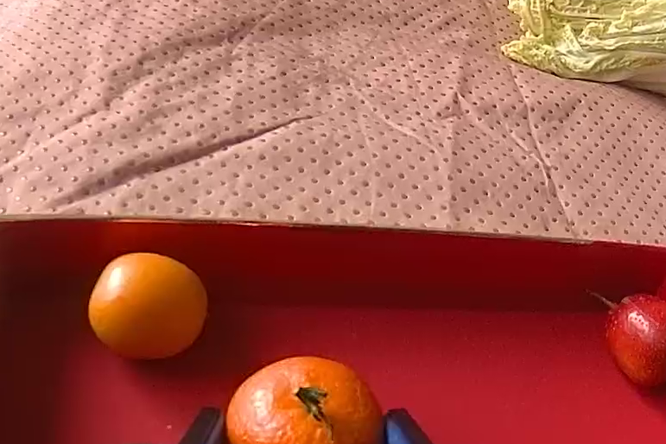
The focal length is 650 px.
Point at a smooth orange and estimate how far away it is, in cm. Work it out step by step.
Location: (149, 302)
Endpoints: (90, 296), (206, 319)
Span in the image = sqrt((206 - 90)^2 + (319 - 296)^2) = 118 px
Real span: about 3.3 cm
Distance from the camera = focal length * real span / span in the image = 650 * 3.3 / 118 = 18.2 cm
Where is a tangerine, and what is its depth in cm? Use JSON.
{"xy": [302, 438], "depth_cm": 13.3}
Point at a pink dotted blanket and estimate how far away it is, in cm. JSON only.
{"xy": [247, 84], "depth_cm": 27.4}
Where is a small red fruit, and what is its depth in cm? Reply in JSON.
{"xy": [647, 337], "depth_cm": 19.0}
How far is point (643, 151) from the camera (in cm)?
28.3
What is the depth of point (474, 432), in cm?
18.3
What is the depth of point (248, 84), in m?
0.274
